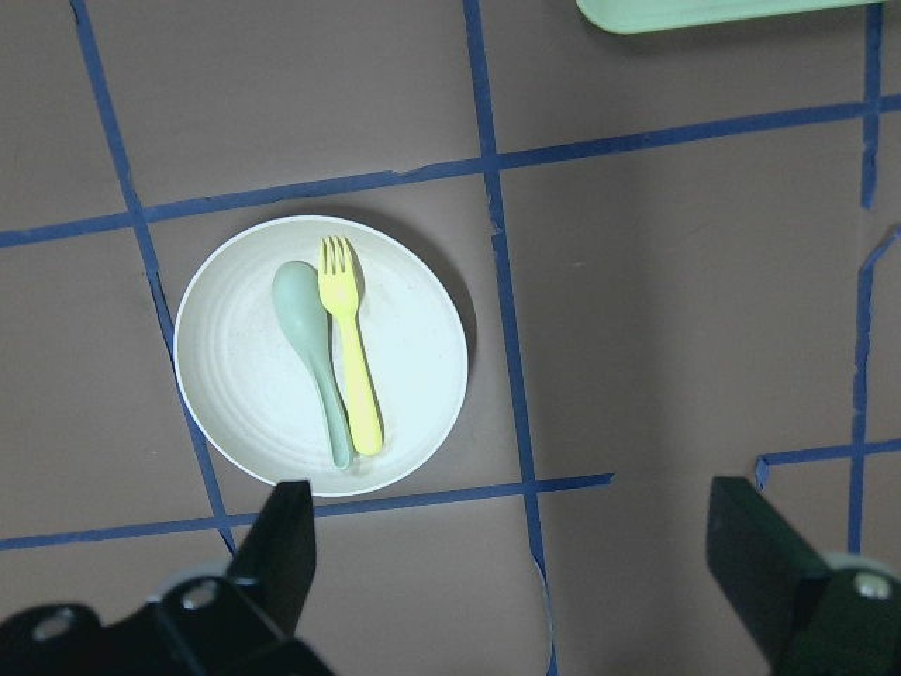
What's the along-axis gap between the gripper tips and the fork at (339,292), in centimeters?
27.8 centimeters
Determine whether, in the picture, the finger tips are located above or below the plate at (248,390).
below
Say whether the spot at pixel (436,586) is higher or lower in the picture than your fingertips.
lower
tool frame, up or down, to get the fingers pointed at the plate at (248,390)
down
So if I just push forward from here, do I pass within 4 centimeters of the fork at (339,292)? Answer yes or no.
no
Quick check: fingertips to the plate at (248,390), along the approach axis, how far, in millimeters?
297 millimeters
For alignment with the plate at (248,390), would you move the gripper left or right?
left
